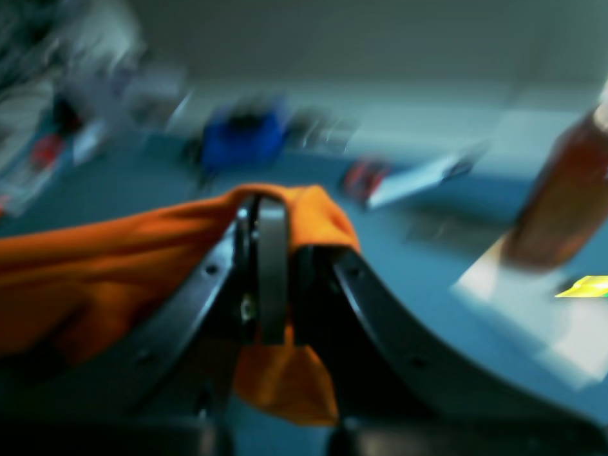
What's the distance from my viewpoint to point (62, 212)? Use mm.
540 mm

Camera-to-point (548, 242) range? Use mm.
347 mm

Need to know how much deeper point (194, 122) is than point (409, 288). Use mm.
222 mm

depth from camera for point (528, 75)
Use mm.
480 mm

What is the depth value of point (590, 34)? Use mm.
422 mm

distance from camera to point (418, 93)? Use mm.
539 mm

In three-dimensional space, how far apart are point (590, 34) and point (528, 75)? Use mm.
72 mm

